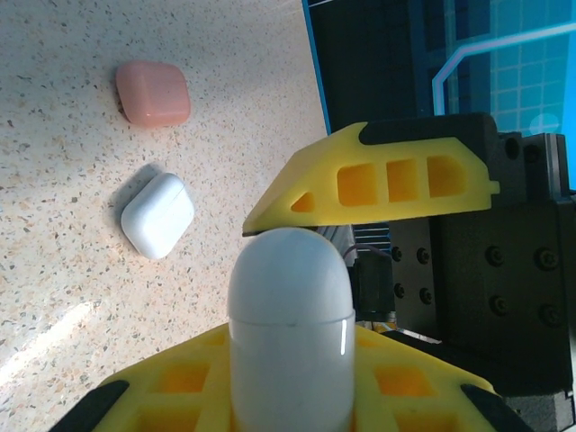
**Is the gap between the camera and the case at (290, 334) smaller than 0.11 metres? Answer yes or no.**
yes

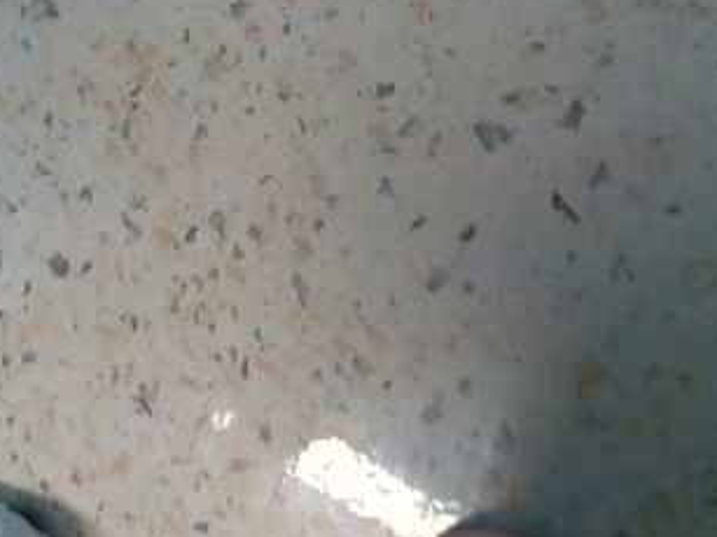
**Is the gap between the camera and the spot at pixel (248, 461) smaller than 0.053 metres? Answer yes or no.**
no

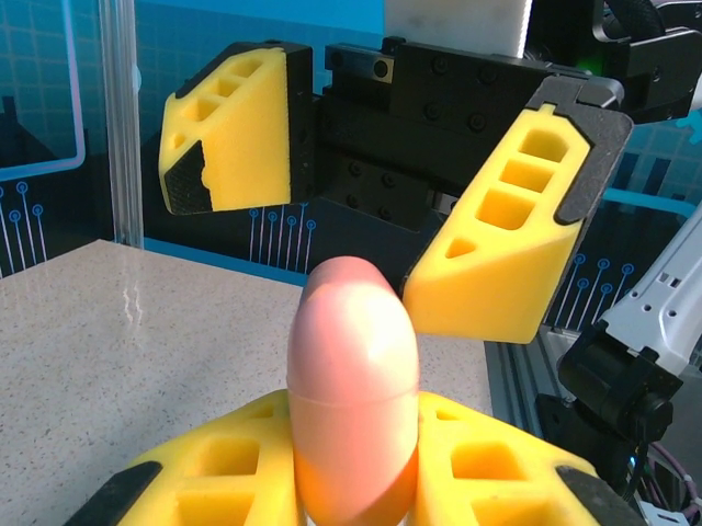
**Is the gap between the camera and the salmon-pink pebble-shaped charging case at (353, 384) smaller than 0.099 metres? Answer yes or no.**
yes

